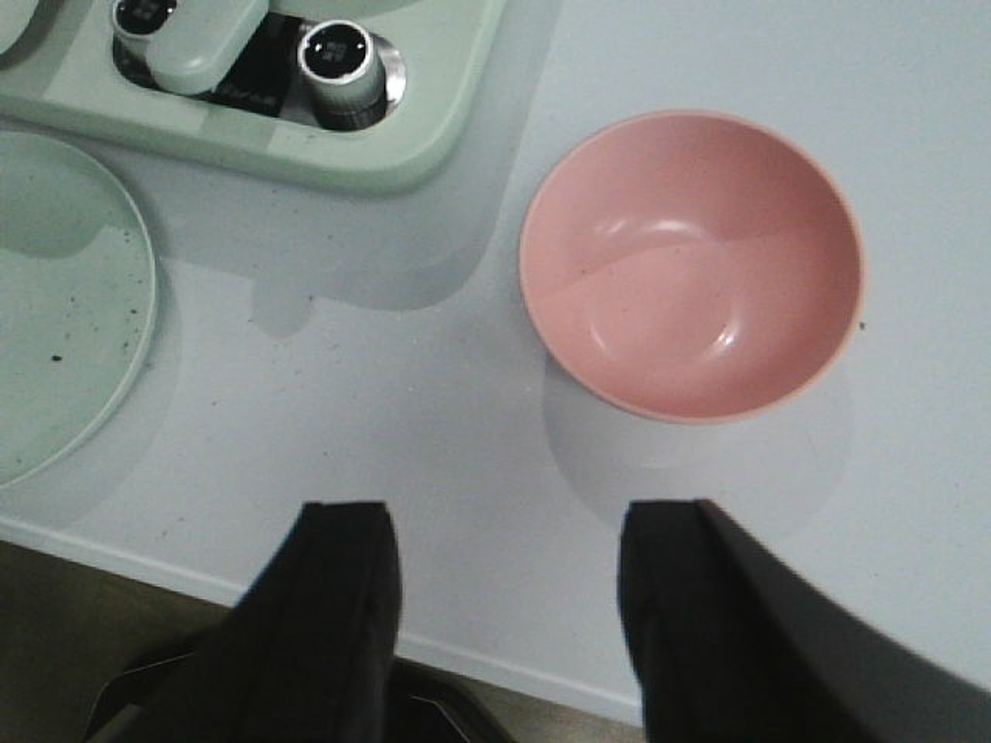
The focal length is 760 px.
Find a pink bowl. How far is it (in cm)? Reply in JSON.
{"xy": [692, 262], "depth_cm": 35.3}
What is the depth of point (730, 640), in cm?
8.3
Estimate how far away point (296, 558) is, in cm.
9.6
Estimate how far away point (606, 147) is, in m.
0.340
